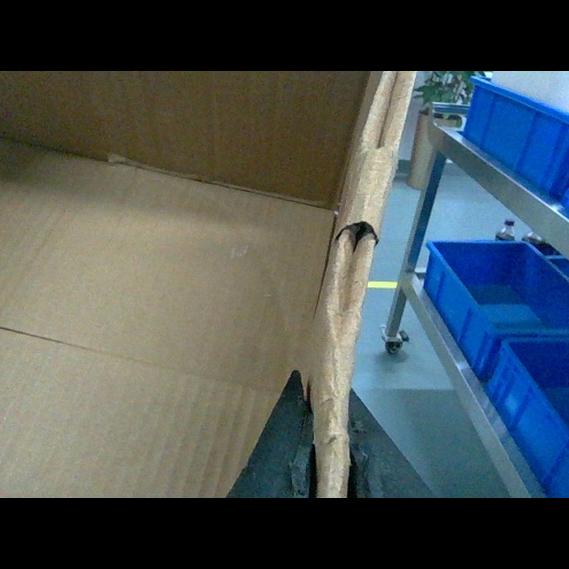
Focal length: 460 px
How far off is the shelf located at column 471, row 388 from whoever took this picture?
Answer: Roughly 1.185 m.
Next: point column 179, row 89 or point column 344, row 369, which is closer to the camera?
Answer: Point column 344, row 369 sits closer.
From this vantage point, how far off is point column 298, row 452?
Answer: Depth: 0.069 m.
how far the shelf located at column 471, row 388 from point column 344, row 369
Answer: About 1.230 m, straight-line.
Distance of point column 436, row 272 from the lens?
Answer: It's roughly 1.451 m from the lens.
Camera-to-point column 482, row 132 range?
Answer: Maybe 1.216 m.
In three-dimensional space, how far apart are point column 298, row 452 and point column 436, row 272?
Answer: Looks like 1.461 m.
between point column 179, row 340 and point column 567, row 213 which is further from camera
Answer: Point column 567, row 213, I'd say.
